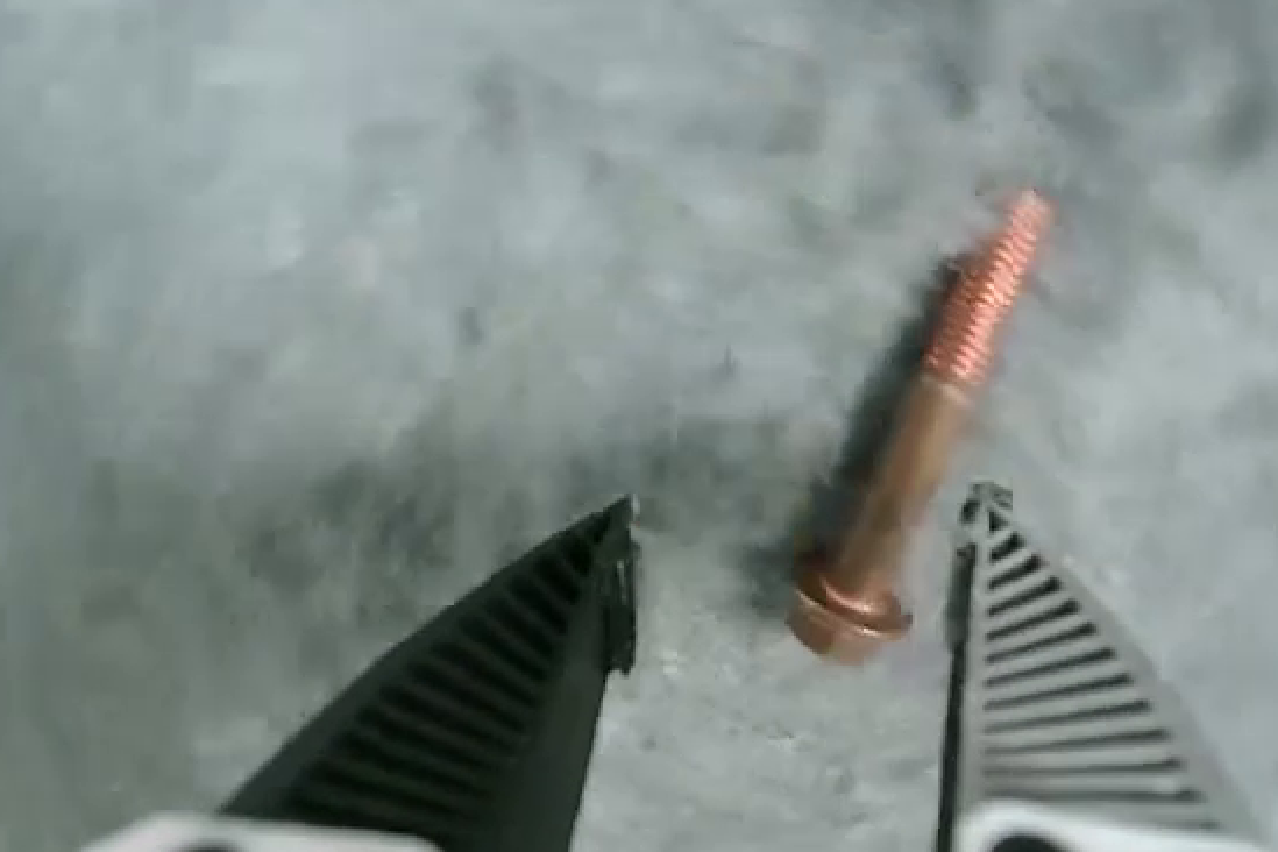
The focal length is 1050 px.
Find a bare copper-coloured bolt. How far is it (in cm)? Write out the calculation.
Pixel: (850, 613)
Opposite edges: (833, 660), (974, 253)
Size in pixels = √((974 − 833)² + (660 − 253)²) = 431 px
Real size ≈ 6.5 cm
Distance from the camera = focal length × real size ÷ size in pixels = 1050 × 6.5 ÷ 431 = 15.8 cm
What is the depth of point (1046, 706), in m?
0.090
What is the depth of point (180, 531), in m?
0.177
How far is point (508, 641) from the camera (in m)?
0.107
